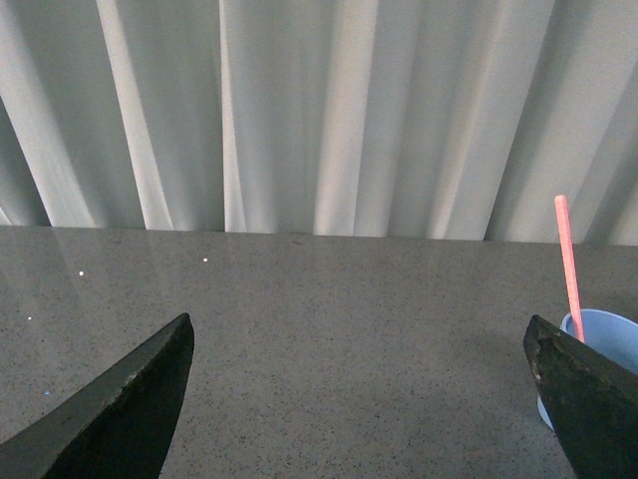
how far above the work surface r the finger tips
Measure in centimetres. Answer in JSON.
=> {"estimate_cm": 26.2}
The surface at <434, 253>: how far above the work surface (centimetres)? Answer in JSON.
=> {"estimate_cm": 0.0}
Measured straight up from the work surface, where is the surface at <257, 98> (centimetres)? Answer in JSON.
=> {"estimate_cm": 21.7}
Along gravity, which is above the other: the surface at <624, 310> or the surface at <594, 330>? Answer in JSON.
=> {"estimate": "surface at <594, 330>"}
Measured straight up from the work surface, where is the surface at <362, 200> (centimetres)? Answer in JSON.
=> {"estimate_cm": 6.8}
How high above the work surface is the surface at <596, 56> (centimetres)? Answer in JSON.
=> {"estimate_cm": 28.5}
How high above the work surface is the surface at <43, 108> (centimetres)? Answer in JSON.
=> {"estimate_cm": 19.7}
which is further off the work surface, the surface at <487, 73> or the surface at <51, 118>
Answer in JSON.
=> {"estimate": "surface at <487, 73>"}
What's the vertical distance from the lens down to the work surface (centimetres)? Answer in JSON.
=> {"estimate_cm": 33.3}
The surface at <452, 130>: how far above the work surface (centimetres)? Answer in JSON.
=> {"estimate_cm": 17.8}
